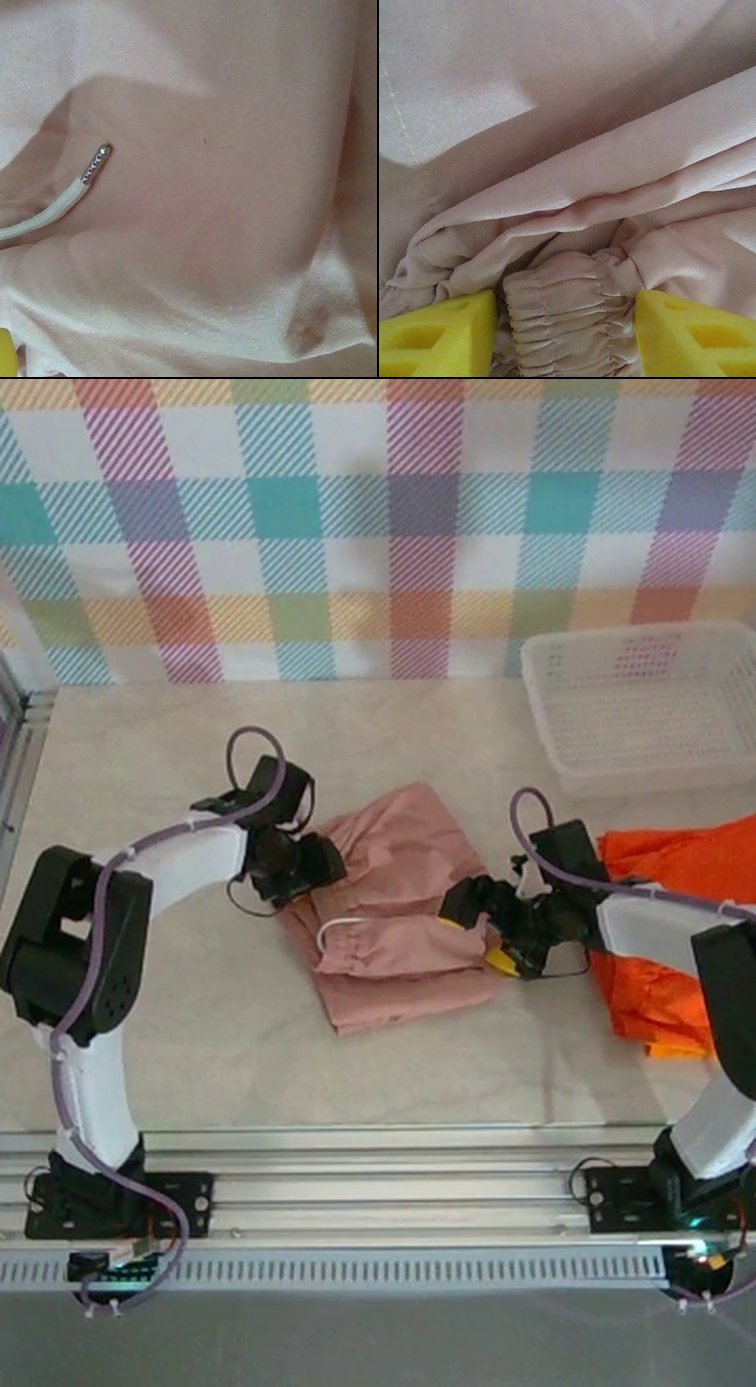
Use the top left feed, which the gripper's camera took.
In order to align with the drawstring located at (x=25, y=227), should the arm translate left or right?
My answer: left.
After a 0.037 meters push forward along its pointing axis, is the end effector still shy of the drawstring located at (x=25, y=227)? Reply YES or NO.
YES
